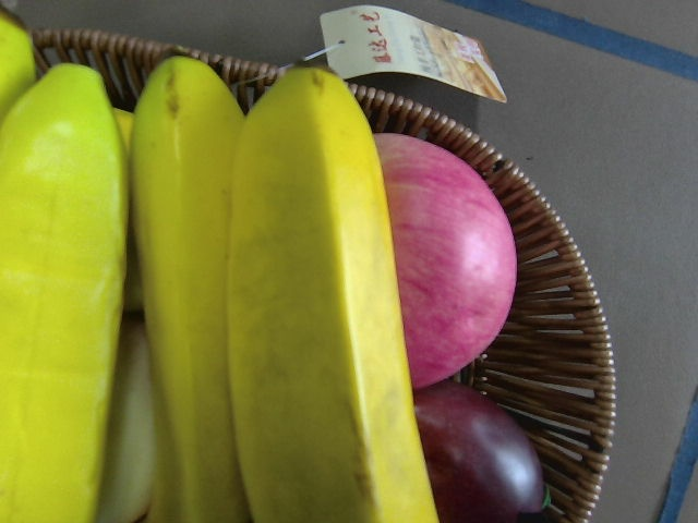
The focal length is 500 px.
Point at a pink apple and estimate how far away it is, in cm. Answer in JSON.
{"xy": [452, 229], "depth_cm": 14.0}
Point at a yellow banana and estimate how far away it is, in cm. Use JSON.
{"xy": [188, 122], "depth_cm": 12.3}
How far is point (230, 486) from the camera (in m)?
0.119
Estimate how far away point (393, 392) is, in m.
0.107
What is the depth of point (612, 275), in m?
0.228
